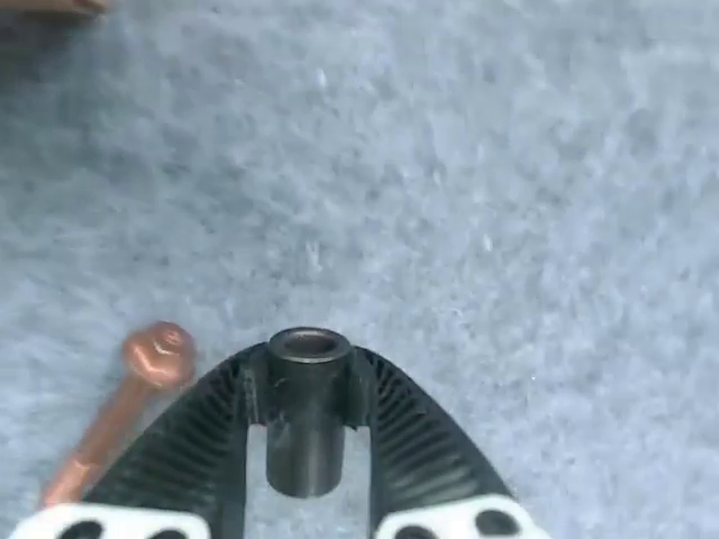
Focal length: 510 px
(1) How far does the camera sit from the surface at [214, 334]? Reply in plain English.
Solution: The camera is 0.143 m from the surface at [214, 334].
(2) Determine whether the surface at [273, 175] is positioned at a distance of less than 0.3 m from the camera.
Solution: Yes.
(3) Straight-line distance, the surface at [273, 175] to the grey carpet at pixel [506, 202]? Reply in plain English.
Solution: Just about 0.063 m.
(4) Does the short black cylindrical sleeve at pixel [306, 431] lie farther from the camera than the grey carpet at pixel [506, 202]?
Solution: No.
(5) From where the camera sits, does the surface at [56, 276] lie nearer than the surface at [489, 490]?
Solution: No.
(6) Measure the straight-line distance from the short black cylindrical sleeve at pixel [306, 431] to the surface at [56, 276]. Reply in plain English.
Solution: roughly 0.084 m
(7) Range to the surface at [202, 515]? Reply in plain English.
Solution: 0.077 m or so.
